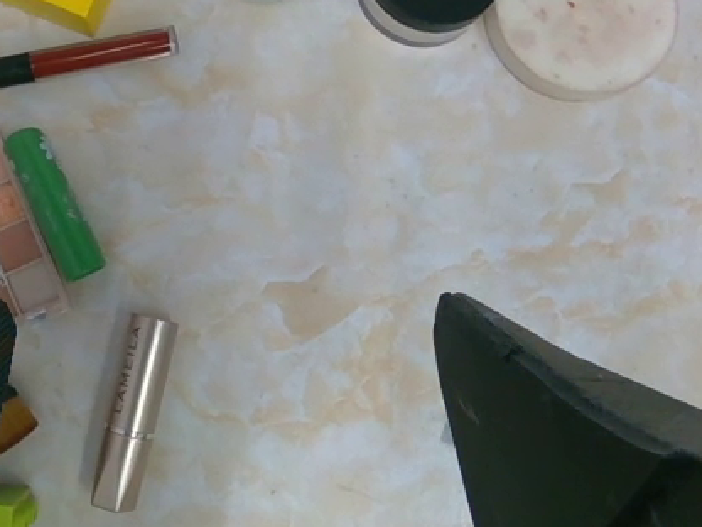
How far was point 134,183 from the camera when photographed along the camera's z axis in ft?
1.034

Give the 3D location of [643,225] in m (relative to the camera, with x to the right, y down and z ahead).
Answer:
(0.132, -0.018, 0.363)

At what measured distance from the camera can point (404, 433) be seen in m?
0.332

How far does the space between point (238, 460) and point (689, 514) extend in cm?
26.1

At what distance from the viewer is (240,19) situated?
0.331 meters

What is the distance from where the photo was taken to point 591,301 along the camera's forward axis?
1.165 feet

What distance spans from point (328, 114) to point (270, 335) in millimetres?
104

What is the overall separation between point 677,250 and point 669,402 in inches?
11.37

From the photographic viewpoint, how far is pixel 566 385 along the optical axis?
102mm

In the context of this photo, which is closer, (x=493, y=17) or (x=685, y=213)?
(x=493, y=17)

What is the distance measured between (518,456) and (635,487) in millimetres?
30

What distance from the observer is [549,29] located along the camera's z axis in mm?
347

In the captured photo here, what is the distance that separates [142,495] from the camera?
30.7cm

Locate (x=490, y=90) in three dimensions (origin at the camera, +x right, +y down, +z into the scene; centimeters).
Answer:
(6.4, -8.1, 35.3)

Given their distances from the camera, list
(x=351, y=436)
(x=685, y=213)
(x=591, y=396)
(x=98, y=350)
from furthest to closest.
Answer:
(x=685, y=213)
(x=351, y=436)
(x=98, y=350)
(x=591, y=396)

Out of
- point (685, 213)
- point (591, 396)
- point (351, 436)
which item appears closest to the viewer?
point (591, 396)

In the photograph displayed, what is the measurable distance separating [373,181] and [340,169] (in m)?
0.016

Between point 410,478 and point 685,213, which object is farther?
point 685,213

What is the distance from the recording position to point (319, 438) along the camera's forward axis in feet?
1.065

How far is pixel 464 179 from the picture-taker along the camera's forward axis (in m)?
0.347

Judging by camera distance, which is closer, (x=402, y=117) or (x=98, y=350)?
(x=98, y=350)

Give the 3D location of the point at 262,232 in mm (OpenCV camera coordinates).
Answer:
(-40, -14, 326)

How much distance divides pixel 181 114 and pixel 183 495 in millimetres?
168
